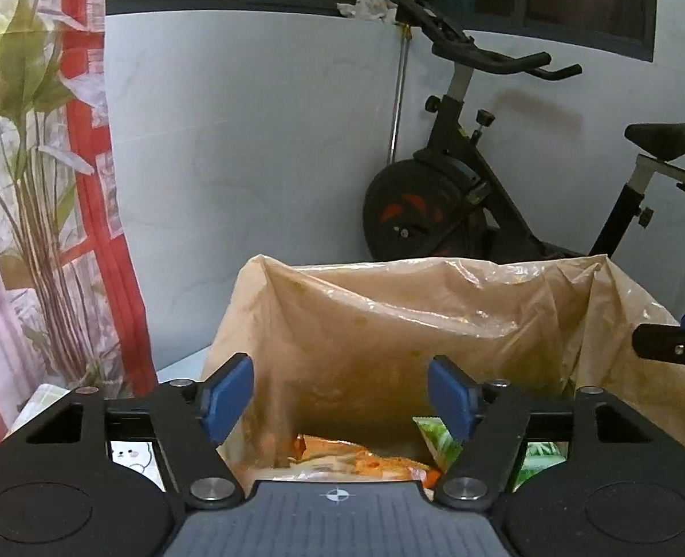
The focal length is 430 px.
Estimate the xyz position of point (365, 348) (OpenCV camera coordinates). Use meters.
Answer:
(0.017, 0.053, 0.322)

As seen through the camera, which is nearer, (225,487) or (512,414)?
(225,487)

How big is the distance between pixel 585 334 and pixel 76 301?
2.089ft

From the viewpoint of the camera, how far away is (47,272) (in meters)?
0.476

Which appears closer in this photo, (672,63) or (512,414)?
(512,414)

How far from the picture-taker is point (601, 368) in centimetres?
29.2

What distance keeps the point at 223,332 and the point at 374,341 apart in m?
0.134

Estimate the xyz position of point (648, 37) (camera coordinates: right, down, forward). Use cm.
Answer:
(90.0, -69.0, 86.2)

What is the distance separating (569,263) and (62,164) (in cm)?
60.8

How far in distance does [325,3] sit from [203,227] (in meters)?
0.846

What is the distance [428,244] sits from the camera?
1.321 meters

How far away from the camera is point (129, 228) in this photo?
931 millimetres

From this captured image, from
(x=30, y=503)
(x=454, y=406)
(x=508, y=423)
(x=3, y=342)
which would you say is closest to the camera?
(x=30, y=503)

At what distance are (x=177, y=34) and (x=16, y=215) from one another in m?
0.666

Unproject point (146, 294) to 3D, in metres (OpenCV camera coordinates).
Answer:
(-0.507, 0.044, 1.030)

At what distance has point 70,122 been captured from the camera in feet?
1.584

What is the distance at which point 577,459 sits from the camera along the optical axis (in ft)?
0.209

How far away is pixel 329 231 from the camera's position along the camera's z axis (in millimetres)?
1480

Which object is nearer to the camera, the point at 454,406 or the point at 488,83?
the point at 454,406

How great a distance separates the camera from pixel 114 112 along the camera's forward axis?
800mm

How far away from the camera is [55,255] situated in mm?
491

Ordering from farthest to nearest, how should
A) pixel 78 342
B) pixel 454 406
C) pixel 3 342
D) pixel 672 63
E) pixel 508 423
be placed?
pixel 672 63 > pixel 78 342 > pixel 3 342 > pixel 454 406 > pixel 508 423

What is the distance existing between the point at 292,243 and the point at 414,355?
108.3 centimetres
